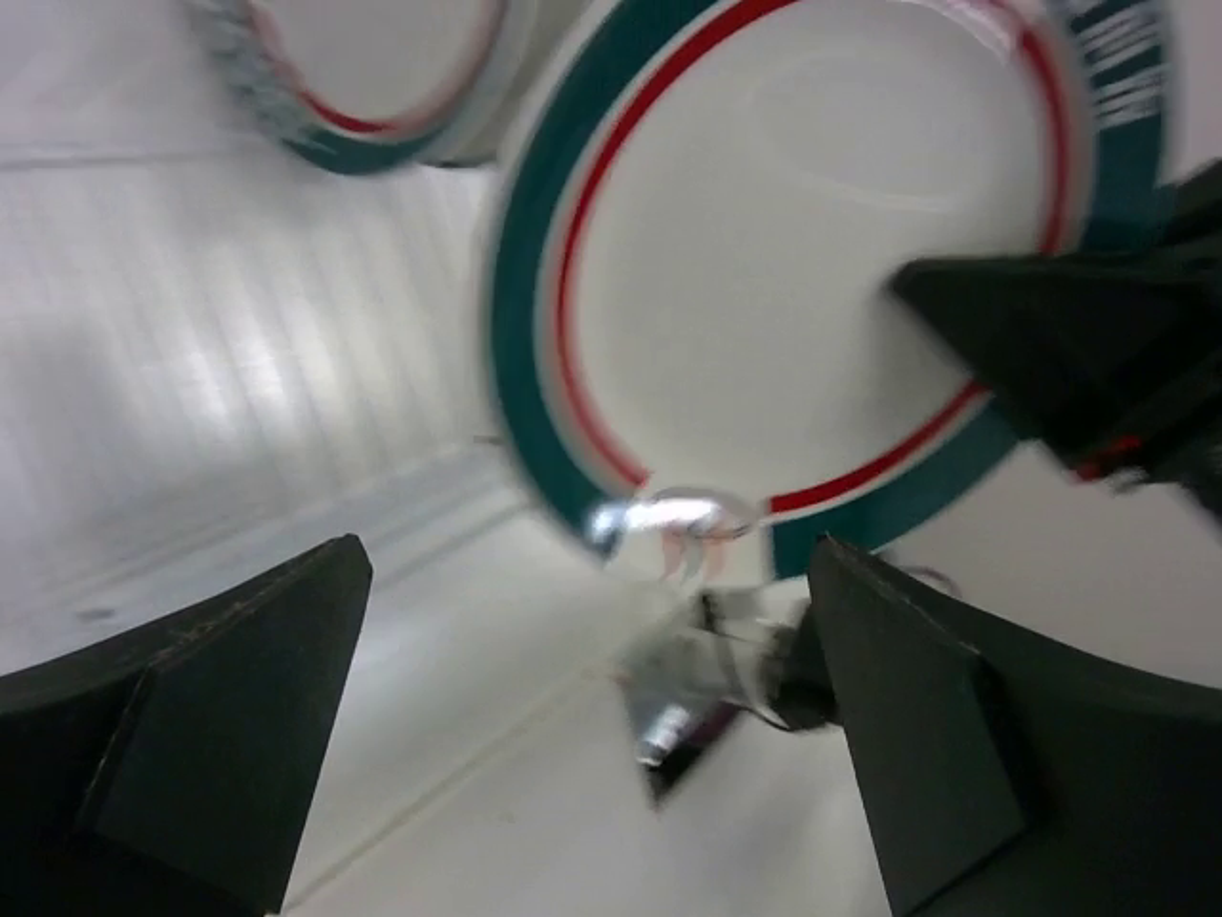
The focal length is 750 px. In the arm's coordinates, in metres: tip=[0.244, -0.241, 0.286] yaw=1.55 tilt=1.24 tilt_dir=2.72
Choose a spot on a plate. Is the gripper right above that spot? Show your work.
Plate: pixel (367, 86)
Going straight down, the gripper lands at: (138, 583)
Offset right in the image ≈ 0.050 m
Offset up in the image ≈ 0.234 m
Image right, in the arm's axes = (cos(yaw), sin(yaw)) = (cos(1.55), sin(1.55)) = (0.021, 1.000)
Image up, in the arm's axes = (-sin(yaw), cos(yaw)) = (-1.000, 0.021)
Move = offset right · image right + offset up · image up = 0.050 · (0.021, 1.000) + 0.234 · (-1.000, 0.021) = (-0.233, 0.055) m
New position = tip + move = (0.244, -0.241) + (-0.233, 0.055) = (0.011, -0.186) m
Distance to move = √((-0.233)² + 0.055²) = 0.239 m
Lined up (within 0.02 m)? 0.239 ≥ 0.02, so no
